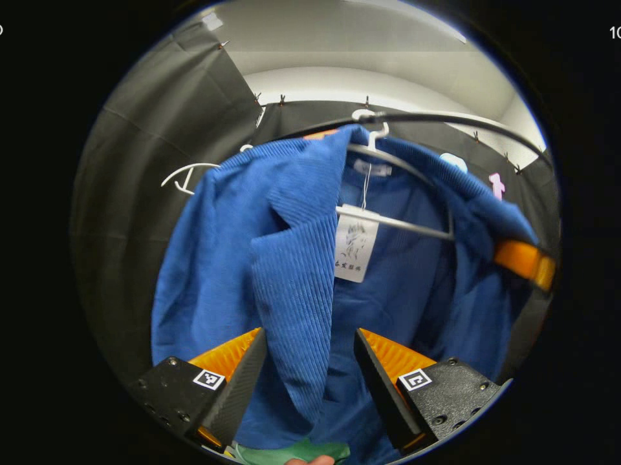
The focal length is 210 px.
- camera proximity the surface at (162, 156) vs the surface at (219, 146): surface at (162, 156)
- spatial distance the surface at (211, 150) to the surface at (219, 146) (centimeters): 5.7
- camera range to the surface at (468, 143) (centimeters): 75.7
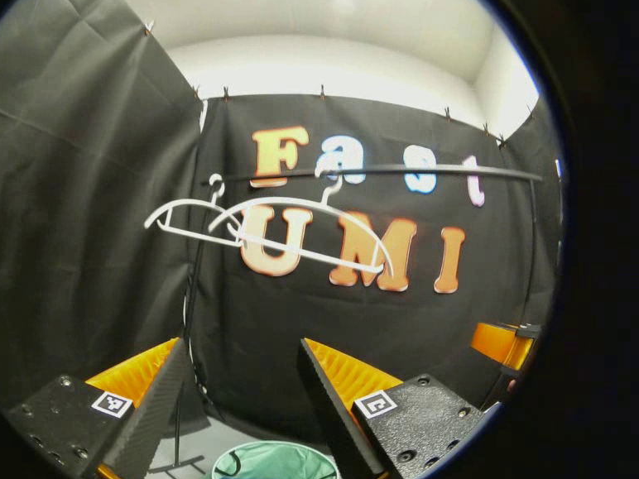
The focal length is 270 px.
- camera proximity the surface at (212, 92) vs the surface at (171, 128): surface at (171, 128)
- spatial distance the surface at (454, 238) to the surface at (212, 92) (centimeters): 146.4
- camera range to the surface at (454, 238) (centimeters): 103.9
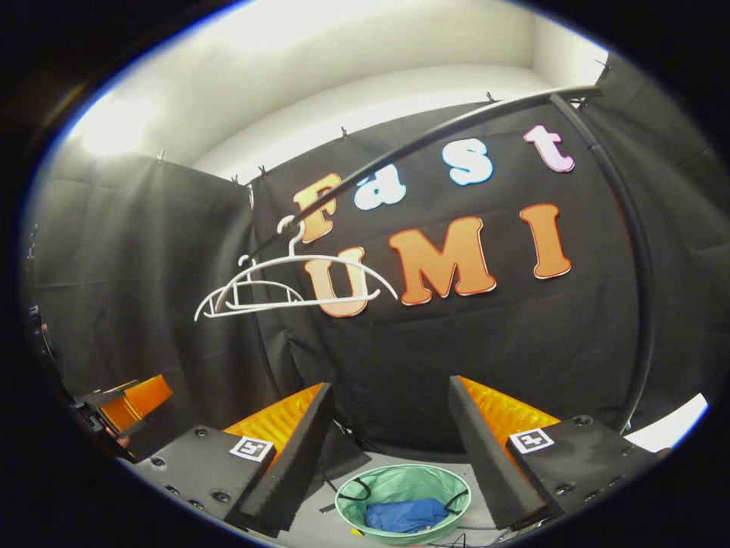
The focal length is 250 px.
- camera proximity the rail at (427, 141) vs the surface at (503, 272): rail at (427, 141)
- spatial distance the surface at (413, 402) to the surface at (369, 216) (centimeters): 100.1
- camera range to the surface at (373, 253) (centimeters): 107.8
